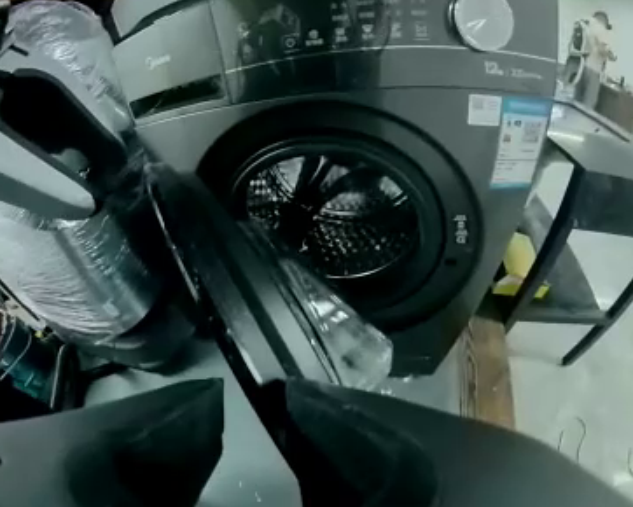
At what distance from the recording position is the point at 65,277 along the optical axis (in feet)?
1.485

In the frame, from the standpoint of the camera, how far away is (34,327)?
29.04 inches

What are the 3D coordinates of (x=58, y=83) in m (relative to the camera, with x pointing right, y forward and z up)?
(-0.157, 0.098, 0.113)

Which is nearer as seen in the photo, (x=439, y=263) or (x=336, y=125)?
(x=336, y=125)

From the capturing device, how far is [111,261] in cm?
51.9

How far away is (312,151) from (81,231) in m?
0.538

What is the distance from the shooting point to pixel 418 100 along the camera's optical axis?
26.4 centimetres

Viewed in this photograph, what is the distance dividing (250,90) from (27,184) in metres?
0.268

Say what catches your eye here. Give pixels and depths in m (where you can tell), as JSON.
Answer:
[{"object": "drum", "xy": [334, 203]}, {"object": "dark grey washing machine", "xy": [396, 142], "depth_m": 0.308}]

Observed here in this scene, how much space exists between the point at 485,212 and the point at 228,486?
30.43 inches

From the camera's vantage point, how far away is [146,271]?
24.53 inches

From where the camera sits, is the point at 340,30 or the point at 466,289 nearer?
the point at 340,30

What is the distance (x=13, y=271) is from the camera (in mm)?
425

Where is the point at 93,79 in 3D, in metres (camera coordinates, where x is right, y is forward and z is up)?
(-0.504, 0.411, 0.427)

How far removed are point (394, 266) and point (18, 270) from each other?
947 millimetres

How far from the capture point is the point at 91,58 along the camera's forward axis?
39.8 cm

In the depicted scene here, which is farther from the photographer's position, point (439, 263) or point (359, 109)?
point (439, 263)

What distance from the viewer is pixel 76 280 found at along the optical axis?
1.533 feet
